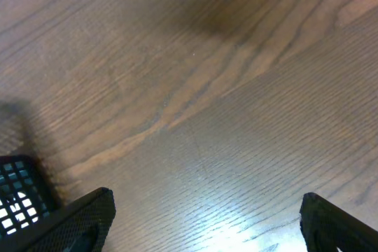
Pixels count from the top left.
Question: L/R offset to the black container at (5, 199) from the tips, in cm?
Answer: Left 22.1cm

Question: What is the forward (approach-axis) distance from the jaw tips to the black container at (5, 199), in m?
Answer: Approx. 0.117m

